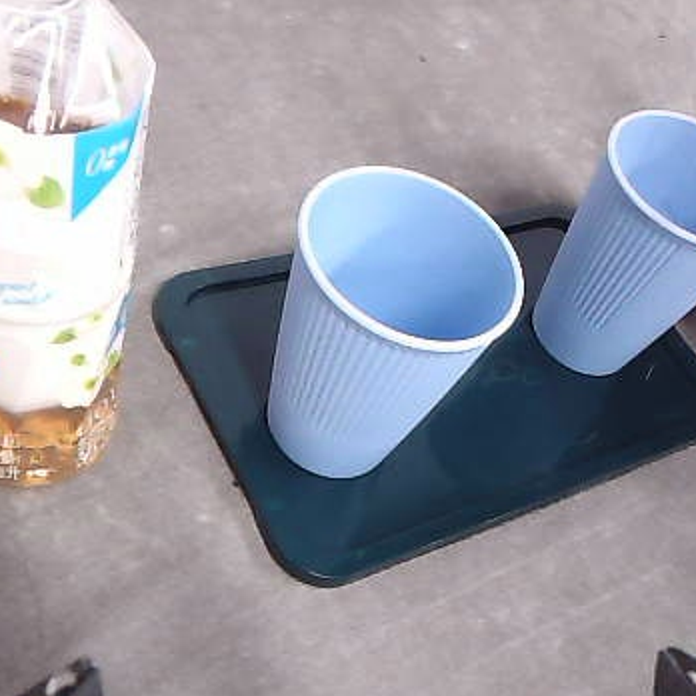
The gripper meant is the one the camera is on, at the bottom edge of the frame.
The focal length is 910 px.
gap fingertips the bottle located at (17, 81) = 17.5 cm
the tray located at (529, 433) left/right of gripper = Right
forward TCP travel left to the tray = 30.9 cm
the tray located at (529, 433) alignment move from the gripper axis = 7.0 cm to the right, 6.8 cm down
